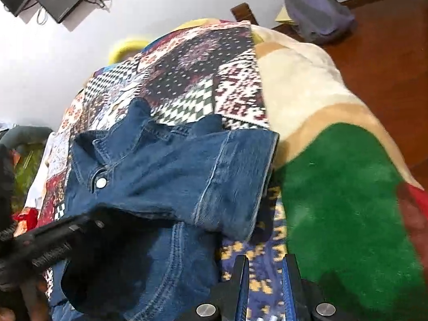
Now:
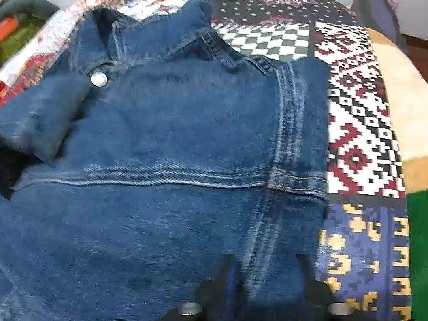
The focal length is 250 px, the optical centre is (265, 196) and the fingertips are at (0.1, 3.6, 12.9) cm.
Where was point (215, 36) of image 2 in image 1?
[152, 123]
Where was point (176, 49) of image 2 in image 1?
[136, 143]
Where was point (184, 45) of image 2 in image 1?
[138, 139]
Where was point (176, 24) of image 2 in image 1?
[128, 126]
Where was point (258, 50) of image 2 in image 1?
[185, 115]
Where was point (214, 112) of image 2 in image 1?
[165, 175]
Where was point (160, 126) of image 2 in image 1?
[142, 198]
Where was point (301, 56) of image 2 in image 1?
[207, 106]
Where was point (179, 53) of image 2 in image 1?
[138, 144]
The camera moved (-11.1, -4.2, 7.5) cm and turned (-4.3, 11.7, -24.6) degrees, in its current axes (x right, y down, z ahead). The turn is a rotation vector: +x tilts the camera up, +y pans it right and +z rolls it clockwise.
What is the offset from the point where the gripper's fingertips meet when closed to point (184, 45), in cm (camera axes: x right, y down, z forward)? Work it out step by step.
Match in image 1: (138, 139)
Lens distortion: noticeable, but triangulation still works here
With the camera's turn undone = (138, 139) rotated by (4.3, -11.7, 24.6) degrees = (109, 43)
Shift in x = 109 - 184 = -75 px
Pixels from centre = 109 - 265 = -156 px
Depth = (focal length × move right - pixels from centre × move ahead) / shift = (250 × (-11.1) - (-156) × 7.5) / (-75) = (-2775 - (-1170)) / (-75) = -1605 / (-75) = 21.4 cm
Right of the camera ≈ -8.4 cm
Down from the camera ≈ -15.5 cm
Offset = (right, down, depth) - fingertips = (-8.4, -15.5, 21.4) - (0.1, 3.6, 12.9) = (-8.5, -19.1, 8.5) cm
If I closed now, would that point be between the fingertips? no
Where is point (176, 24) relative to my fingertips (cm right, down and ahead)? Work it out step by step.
Match in image 1: (128, 126)
Lens distortion: noticeable, but triangulation still works here
With the camera's turn undone = (128, 126) rotated by (4.3, -11.7, 24.6) degrees = (104, 23)
Shift in x = 104 - 176 = -72 px
Pixels from centre = 104 - 265 = -161 px
Depth = (focal length × move right - pixels from centre × move ahead) / shift = (250 × (-11.1) - (-161) × 7.5) / (-72) = (-2775 - (-1207.5)) / (-72) = -1567.5 / (-72) = 21.8 cm
Right of the camera ≈ -10.0 cm
Down from the camera ≈ -19.4 cm
Offset = (right, down, depth) - fingertips = (-10.0, -19.4, 21.8) - (0.1, 3.6, 12.9) = (-10.1, -23.0, 8.9) cm
If I closed now, would that point be between the fingertips? no
